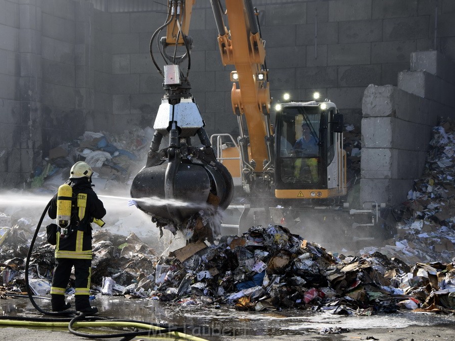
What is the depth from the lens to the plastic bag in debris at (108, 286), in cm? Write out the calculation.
Opposite edges: (109, 277), (106, 295)
Actual span parallel to the image plane ~ 23.7 cm
Apparent span = sqrt((109 - 106)**2 + (295 - 277)**2) = 18 px
Focal length ~ 1240 px
Distance = focal length * actual span / apparent span = 1240 * 23.7 / 18 = 1632.7 cm
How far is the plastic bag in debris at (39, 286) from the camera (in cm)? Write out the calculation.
Opposite edges: (29, 284), (50, 284)
Actual span parallel to the image plane ~ 27.4 cm
Apparent span = 50 - 29 = 21 px
Distance = focal length * actual span / apparent span = 1240 * 27.4 / 21 = 1617.9 cm
